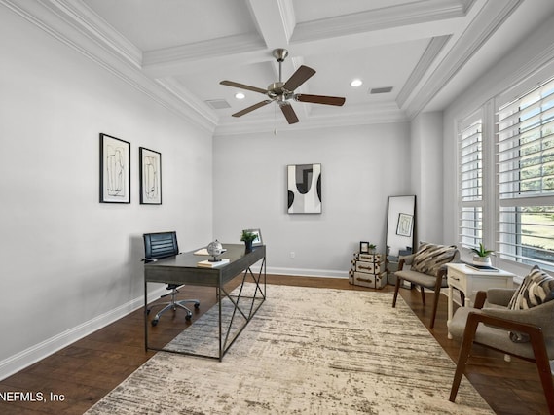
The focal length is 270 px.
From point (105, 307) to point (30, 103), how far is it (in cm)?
206

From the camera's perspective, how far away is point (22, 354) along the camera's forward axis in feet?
6.67

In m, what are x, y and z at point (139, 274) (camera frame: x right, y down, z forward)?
(-1.74, 0.85, 3.33)

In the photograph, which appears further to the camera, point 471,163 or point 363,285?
point 363,285

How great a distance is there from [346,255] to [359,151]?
6.15 feet

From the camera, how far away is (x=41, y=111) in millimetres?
2189

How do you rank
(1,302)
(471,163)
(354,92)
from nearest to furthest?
1. (1,302)
2. (471,163)
3. (354,92)

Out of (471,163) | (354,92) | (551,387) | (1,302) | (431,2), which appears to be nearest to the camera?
(551,387)

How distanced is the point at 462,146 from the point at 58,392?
4781mm

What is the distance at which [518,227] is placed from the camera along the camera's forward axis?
2.65m

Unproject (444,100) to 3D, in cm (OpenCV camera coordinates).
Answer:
(231, -148, 376)

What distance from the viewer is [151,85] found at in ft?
11.1

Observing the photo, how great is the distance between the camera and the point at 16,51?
2.01 meters

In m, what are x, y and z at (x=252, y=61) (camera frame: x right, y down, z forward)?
(-0.27, -1.59, 2.91)

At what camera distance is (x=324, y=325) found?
112 inches

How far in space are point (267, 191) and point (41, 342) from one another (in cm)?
371

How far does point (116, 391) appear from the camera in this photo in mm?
1781

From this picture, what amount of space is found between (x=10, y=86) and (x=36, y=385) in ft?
7.23

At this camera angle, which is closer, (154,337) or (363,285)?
(154,337)

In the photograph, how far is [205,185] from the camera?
5.06m

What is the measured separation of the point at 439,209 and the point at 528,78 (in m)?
2.10

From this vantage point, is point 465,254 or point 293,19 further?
point 465,254

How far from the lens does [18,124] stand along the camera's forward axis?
6.60ft
